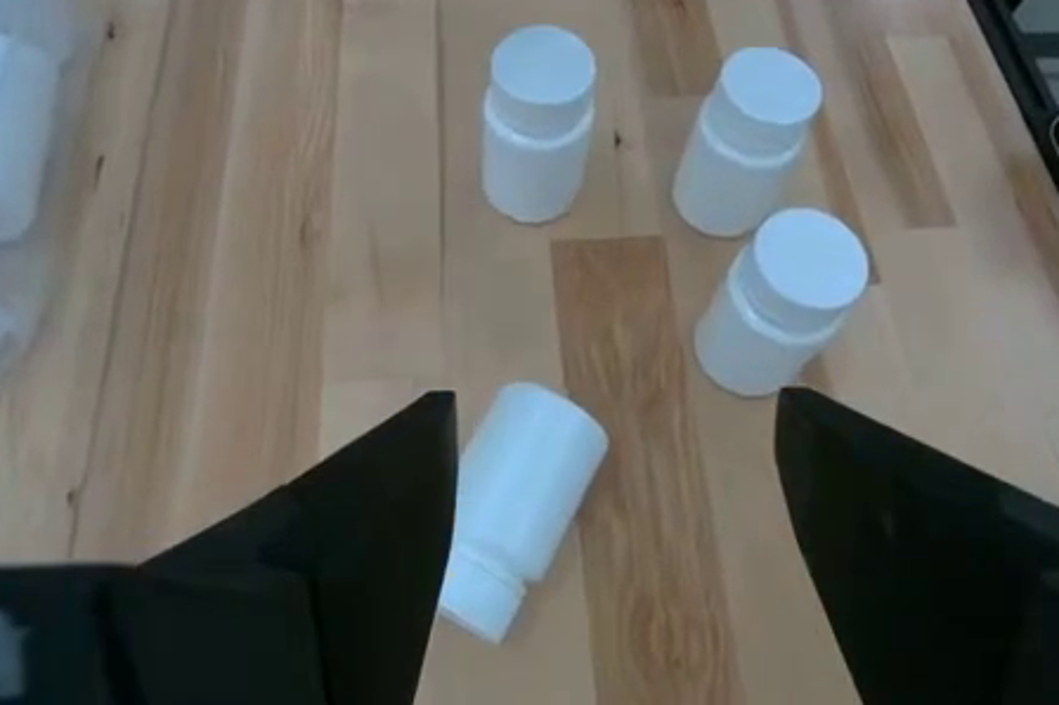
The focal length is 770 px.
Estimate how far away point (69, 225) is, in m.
0.295
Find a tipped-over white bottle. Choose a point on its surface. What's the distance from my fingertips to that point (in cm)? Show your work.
Where the fingertips would meet: pixel (627, 425), depth: about 11.0 cm
Tipped-over white bottle: pixel (509, 497), depth: about 22.2 cm
Forward = object depth - fingertip depth = 22.2 - 11.0 = 11.2 cm
Right of the fingertips: about -2.4 cm
Down from the fingertips: about 4.1 cm
Straight-line distance = sqrt(forward^2 + right^2 + down^2) = sqrt(11.2^2 + (-2.4)^2 + 4.1^2) = 12.2 cm
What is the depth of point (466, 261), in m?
0.301
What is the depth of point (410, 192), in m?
0.314
